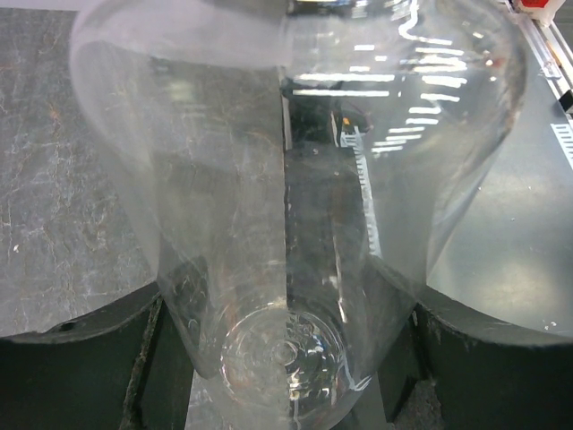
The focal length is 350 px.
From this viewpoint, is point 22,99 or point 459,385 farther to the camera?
point 22,99

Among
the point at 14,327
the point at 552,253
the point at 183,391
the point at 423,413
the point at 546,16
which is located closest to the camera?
the point at 423,413

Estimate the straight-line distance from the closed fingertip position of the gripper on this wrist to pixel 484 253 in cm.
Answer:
43.8

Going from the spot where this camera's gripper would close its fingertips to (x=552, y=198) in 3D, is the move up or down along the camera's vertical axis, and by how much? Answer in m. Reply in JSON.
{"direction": "up", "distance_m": 0.047}

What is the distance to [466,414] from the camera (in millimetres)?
68

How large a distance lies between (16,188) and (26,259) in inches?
4.57

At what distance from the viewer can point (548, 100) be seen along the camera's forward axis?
2.122 feet

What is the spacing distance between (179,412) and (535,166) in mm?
653

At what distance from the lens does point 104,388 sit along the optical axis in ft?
0.21

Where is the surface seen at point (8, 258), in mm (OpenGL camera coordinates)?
(-361, -53, -443)

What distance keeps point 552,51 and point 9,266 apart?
3.348 feet

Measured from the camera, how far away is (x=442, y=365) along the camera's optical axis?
7.2cm

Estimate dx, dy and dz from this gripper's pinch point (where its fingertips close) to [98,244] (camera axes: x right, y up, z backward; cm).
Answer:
(-25.2, -1.8, -31.1)

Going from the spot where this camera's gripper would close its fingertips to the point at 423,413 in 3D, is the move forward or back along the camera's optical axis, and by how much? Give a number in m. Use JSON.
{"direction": "back", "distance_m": 0.066}

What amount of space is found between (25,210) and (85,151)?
0.12 m

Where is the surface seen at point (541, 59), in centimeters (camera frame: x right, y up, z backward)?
(50.5, 31.7, -70.1)

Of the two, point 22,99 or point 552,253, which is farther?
point 22,99

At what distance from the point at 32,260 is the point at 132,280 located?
0.435ft

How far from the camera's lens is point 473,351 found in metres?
0.06

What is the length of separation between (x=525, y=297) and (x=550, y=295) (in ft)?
0.12

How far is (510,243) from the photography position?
19.65 inches

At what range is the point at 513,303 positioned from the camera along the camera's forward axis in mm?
456

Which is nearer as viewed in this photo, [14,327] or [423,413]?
[423,413]

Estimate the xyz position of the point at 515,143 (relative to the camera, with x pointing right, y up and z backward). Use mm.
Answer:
(380, 124, -590)

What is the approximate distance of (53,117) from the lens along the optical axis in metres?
0.55

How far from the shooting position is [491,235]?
504 mm

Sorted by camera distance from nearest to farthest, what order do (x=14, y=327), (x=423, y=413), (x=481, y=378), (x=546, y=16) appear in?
1. (x=481, y=378)
2. (x=423, y=413)
3. (x=14, y=327)
4. (x=546, y=16)
